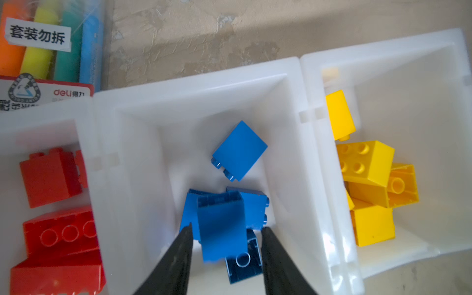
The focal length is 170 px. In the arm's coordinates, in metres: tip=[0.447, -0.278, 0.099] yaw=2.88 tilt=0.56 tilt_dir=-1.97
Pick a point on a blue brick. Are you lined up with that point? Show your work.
Blue brick: at (222, 222)
Spot straight below the gripper: (224, 226)
Offset right in the image ~ -0.001 m
Offset up in the image ~ 0.003 m
Image right, in the arm's axes = (cos(yaw), sin(yaw)) = (cos(2.88), sin(2.88)) = (-0.966, 0.259)
Image up, in the arm's axes = (-sin(yaw), cos(yaw)) = (-0.259, -0.966)
Move = offset right * image right + offset up * image up = -0.001 * (-0.966, 0.259) + 0.003 * (-0.259, -0.966) = (0.000, -0.003) m
Goal = tip + move = (0.447, -0.278) + (0.000, -0.003) = (0.447, -0.281) m
Distance to move = sqrt(0.000**2 + (-0.003)**2) = 0.003 m
Lined up (within 0.02 m)? 0.003 < 0.02, so yes
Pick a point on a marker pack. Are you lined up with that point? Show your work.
Marker pack: at (48, 46)
Spot straight below the gripper: (224, 226)
Offset right in the image ~ -0.150 m
Offset up in the image ~ 0.134 m
Image right, in the arm's axes = (cos(yaw), sin(yaw)) = (cos(2.88), sin(2.88)) = (-0.966, 0.259)
Image up, in the arm's axes = (-sin(yaw), cos(yaw)) = (-0.259, -0.966)
Move = offset right * image right + offset up * image up = -0.150 * (-0.966, 0.259) + 0.134 * (-0.259, -0.966) = (0.110, -0.168) m
Goal = tip + move = (0.447, -0.278) + (0.110, -0.168) = (0.557, -0.446) m
Distance to move = sqrt(0.110**2 + (-0.168)**2) = 0.201 m
Lined up (within 0.02 m)? 0.201 >= 0.02, so no
